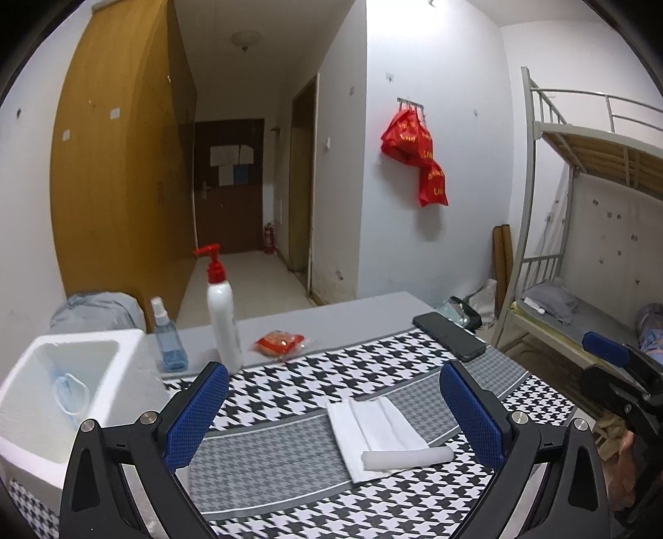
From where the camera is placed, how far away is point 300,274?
2.87 metres

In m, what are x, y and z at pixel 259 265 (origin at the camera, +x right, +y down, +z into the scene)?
(-0.972, -0.304, 3.240)

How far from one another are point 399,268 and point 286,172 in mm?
1926

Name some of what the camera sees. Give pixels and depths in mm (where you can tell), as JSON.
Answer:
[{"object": "black-and-white houndstooth table runner", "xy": [315, 382], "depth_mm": 373}, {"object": "small clear blue spray bottle", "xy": [166, 338]}, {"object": "black phone", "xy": [450, 336], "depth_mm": 469}, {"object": "pale blue face mask", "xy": [66, 392]}, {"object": "metal bunk bed", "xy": [530, 186], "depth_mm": 943}, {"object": "red snack packet", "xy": [280, 343], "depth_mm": 424}]

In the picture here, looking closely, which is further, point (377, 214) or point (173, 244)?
point (173, 244)

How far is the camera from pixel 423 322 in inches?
20.39

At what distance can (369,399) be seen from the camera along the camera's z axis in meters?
0.34

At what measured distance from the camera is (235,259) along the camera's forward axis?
3.40m

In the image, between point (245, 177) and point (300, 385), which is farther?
point (245, 177)

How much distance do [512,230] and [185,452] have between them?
2.63 meters

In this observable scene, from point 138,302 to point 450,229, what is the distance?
2.09m

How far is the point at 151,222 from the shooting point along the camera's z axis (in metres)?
1.38

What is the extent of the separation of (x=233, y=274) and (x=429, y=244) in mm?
2236

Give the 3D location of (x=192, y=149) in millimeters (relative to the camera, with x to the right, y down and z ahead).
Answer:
(-2021, -2002, 2860)

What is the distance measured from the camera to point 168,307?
168.9 cm

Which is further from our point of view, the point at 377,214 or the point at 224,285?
the point at 377,214

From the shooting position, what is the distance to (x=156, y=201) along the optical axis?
145.4cm

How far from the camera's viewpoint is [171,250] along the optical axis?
1.92 m
